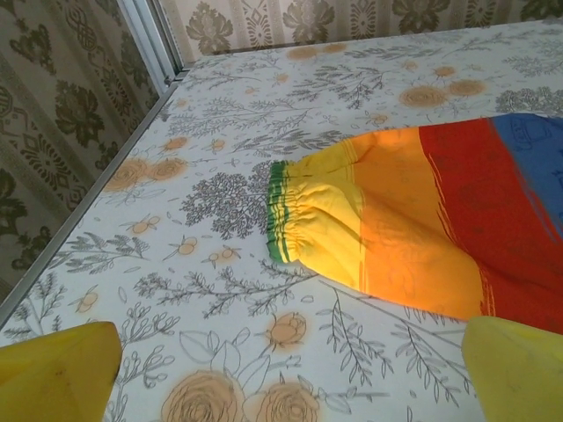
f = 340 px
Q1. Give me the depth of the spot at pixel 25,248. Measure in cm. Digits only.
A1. 30.8

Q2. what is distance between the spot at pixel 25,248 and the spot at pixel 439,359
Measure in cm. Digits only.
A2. 34.5

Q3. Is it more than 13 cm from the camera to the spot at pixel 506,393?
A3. No.

